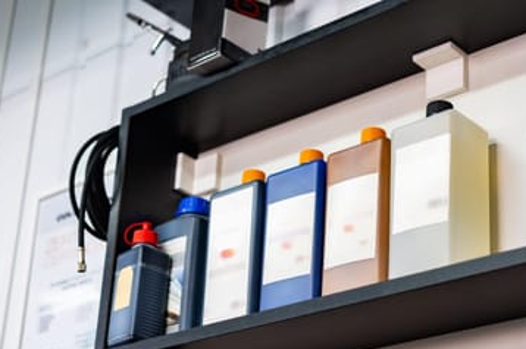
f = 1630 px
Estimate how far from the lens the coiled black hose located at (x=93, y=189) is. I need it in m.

2.629

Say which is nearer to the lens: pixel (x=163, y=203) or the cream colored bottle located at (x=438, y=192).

cream colored bottle located at (x=438, y=192)

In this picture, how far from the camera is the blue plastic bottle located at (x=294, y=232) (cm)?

229.1

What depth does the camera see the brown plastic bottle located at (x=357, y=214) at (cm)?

222.2

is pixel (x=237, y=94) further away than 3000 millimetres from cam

No

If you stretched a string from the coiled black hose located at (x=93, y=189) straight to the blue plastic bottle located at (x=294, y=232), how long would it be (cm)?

47.8

